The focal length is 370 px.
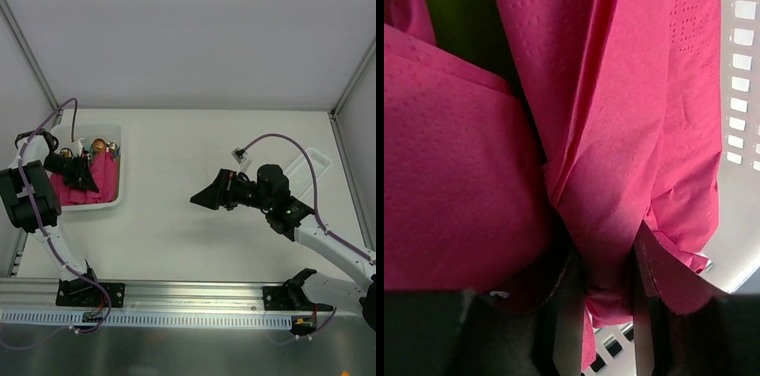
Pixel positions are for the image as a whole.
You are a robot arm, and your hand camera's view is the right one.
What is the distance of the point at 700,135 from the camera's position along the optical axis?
13.6 cm

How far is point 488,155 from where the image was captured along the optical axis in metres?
0.094

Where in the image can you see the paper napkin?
[621,92]

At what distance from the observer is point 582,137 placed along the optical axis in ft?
0.284

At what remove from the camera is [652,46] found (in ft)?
0.287

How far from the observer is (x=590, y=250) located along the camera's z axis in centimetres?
10.7

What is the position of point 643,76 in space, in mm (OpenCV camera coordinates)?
(18, -27, 89)

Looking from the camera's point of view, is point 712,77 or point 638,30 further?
point 712,77

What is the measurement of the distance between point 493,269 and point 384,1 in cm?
7.2

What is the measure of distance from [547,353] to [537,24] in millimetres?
62

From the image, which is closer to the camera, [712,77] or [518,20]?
[518,20]

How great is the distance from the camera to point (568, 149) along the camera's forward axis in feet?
0.293

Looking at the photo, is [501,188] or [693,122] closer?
[501,188]

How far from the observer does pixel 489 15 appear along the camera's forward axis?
85 millimetres

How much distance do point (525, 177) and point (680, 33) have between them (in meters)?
0.062

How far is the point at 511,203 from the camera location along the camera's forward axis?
104 millimetres

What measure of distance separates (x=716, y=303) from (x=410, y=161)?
0.074 m

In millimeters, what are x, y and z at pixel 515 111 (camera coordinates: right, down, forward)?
(-14, -19, 94)
